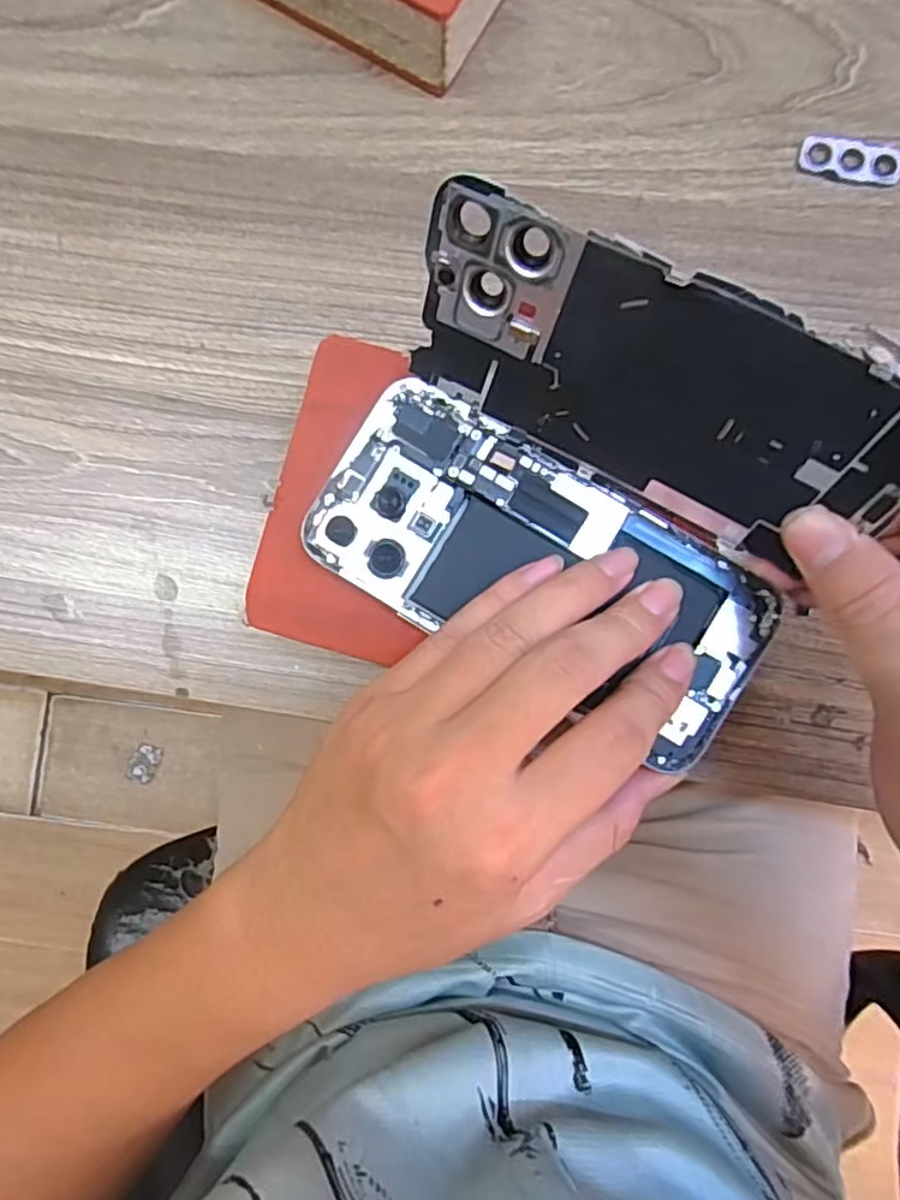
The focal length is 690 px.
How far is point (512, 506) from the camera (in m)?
0.242
